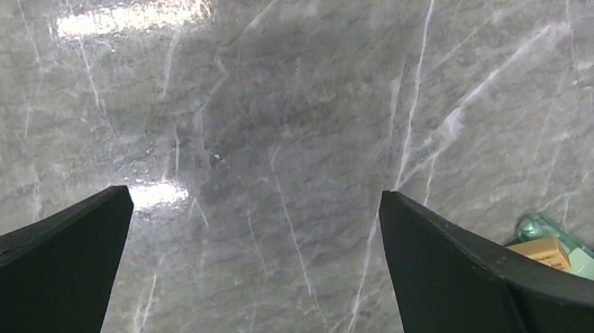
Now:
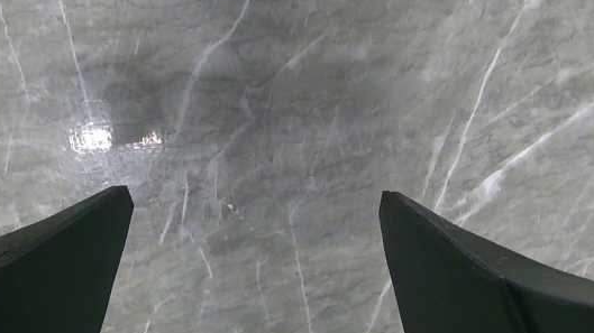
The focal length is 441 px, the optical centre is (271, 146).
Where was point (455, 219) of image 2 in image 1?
[426, 159]
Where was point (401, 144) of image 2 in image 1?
[361, 88]
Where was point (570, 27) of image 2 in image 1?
out of view
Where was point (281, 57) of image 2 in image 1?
[244, 19]
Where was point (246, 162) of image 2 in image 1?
[226, 113]
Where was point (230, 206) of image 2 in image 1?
[217, 156]
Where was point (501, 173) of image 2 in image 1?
[460, 110]
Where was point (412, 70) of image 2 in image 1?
[359, 21]
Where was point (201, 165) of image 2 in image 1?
[187, 119]
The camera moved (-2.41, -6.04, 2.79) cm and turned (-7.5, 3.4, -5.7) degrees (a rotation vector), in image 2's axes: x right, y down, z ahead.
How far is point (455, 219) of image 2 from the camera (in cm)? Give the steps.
Match in image 1: (426, 159)
Lens distortion: small
With the camera's turn undone = (426, 159) rotated by (7.5, -3.4, 5.7) degrees = (398, 115)
Disparity in y = 115 - 219 = -104 px
Pixels from centre = 115 - 146 = -31 px
Depth = (focal length * move down - pixels from centre * move ahead) / disparity = (441 * (-6.04) - (-31) * 2.79) / (-104) = (-2663.64 - (-86.49)) / (-104) = -2577.15 / (-104) = 24.8 cm
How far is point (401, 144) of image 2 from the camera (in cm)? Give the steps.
Match in image 1: (361, 88)
Lens distortion: small
With the camera's turn undone = (361, 88) rotated by (7.5, -3.4, 5.7) degrees = (344, 37)
Disparity in y = 37 - 144 = -107 px
Pixels from centre = 37 - 146 = -109 px
Depth = (focal length * move down - pixels from centre * move ahead) / disparity = (441 * (-6.04) - (-109) * 2.79) / (-107) = (-2663.64 - (-304.11)) / (-107) = -2359.53 / (-107) = 22.1 cm
